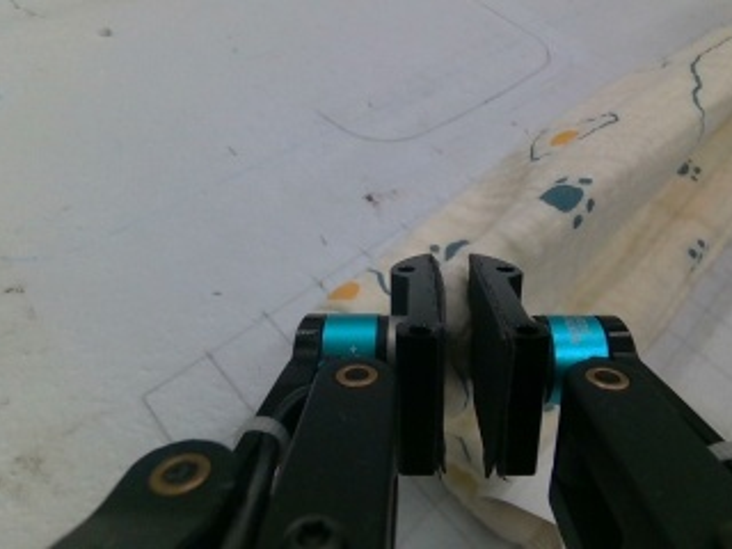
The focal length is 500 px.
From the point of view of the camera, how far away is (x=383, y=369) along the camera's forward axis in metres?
0.070

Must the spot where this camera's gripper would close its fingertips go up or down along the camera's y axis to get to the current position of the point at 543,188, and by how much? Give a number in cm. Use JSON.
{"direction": "up", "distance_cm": 2.9}

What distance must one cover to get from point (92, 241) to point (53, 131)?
0.060 m

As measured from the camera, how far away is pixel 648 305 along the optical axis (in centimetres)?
15.8

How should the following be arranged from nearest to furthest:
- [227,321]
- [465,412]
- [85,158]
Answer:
1. [465,412]
2. [227,321]
3. [85,158]

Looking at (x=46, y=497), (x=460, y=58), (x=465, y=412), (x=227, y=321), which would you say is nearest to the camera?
(x=465, y=412)

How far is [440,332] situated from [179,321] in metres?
0.099

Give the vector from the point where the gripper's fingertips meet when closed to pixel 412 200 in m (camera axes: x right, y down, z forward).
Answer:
(0.000, -0.036, 0.075)

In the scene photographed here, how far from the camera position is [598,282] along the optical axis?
0.151m

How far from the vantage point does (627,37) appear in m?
0.287

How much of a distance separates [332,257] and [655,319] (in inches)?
4.33

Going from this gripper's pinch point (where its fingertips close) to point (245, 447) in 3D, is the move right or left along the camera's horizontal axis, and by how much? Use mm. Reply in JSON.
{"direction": "left", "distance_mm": 33}

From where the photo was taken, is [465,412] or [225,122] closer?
[465,412]

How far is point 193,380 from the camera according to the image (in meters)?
0.139

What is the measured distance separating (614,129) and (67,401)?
0.170 meters

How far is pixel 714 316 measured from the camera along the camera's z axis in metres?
0.165

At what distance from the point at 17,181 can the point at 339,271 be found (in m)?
0.115

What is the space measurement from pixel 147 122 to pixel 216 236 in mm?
68

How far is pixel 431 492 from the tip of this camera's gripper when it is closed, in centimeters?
5.0

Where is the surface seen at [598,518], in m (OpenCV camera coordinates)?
(0.030, 0.032, 0.062)

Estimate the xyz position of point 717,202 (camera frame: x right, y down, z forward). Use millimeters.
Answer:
(141, -29, 189)

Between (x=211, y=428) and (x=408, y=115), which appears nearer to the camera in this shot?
(x=211, y=428)

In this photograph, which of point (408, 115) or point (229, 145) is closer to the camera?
point (229, 145)

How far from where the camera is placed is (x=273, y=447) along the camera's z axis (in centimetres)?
6.5

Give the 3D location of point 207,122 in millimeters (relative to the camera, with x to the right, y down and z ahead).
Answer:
(-63, -61, 204)

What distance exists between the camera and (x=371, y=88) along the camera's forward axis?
229mm

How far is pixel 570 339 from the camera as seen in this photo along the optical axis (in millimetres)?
76
